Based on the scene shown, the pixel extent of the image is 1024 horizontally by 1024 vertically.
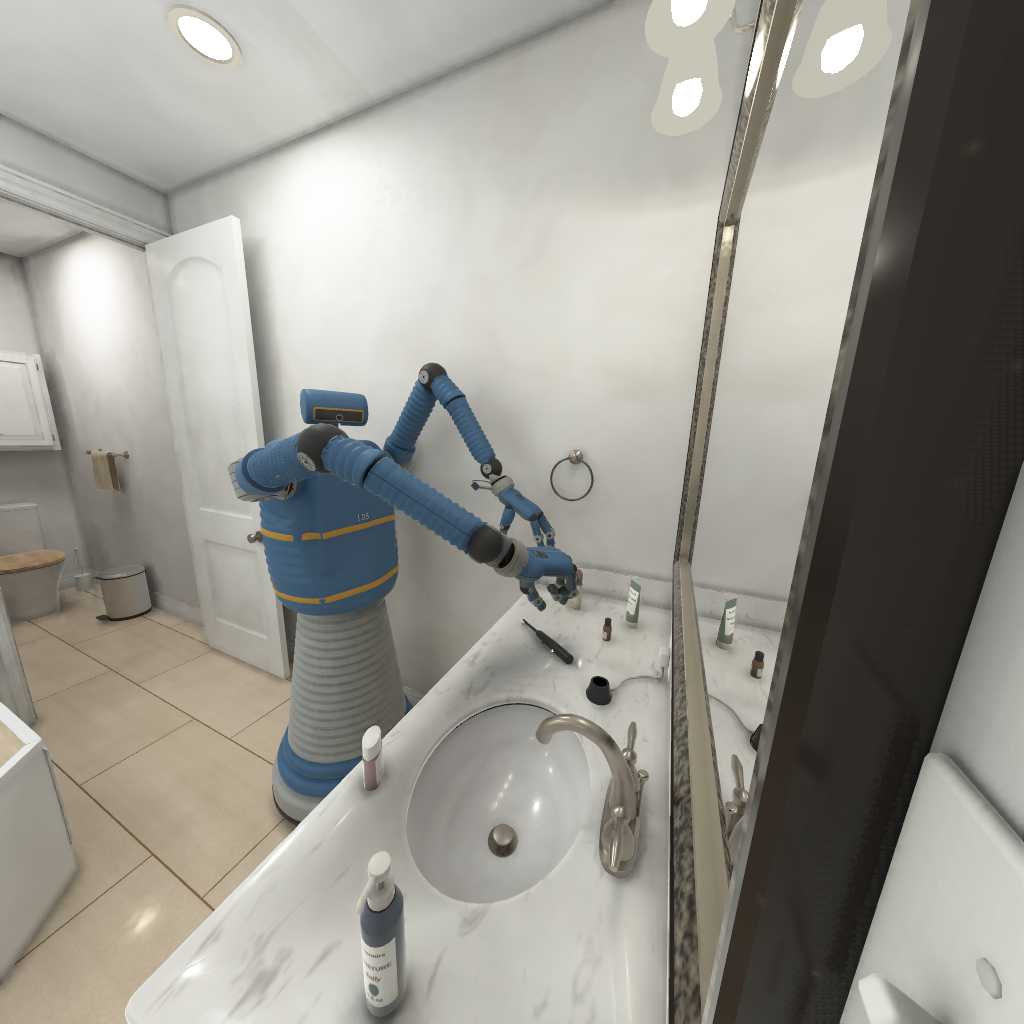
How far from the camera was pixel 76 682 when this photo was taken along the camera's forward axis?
208.7 centimetres

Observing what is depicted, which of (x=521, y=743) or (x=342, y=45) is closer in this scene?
(x=521, y=743)

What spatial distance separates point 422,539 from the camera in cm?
171.7

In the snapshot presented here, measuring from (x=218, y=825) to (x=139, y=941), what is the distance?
1.050ft

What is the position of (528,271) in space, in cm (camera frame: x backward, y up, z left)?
(-129.9, 87.1, -6.0)

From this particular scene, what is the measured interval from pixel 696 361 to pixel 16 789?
7.794 feet

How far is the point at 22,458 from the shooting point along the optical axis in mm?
2968

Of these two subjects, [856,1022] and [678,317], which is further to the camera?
[678,317]

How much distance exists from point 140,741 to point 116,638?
4.320 feet

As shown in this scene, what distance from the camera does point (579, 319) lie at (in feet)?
4.127

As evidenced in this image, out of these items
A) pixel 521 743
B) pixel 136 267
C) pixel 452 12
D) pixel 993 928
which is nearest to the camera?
pixel 993 928

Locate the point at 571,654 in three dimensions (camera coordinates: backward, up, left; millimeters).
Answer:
(-1007, -400, -167)

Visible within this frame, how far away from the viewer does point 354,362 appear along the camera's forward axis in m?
1.694

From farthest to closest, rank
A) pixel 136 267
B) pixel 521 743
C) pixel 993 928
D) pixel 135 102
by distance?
pixel 136 267 > pixel 135 102 > pixel 521 743 > pixel 993 928

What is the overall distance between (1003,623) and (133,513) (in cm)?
418.9

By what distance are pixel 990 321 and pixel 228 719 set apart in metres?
2.626

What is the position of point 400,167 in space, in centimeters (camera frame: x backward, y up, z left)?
(-142.7, 137.1, 44.4)

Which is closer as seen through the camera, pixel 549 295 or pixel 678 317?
pixel 678 317

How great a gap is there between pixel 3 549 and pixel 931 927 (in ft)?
16.165

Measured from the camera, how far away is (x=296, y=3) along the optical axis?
3.590 ft

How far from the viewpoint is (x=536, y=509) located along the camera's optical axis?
1.264m

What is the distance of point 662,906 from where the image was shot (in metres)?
0.468

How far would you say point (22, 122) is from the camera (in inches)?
61.48
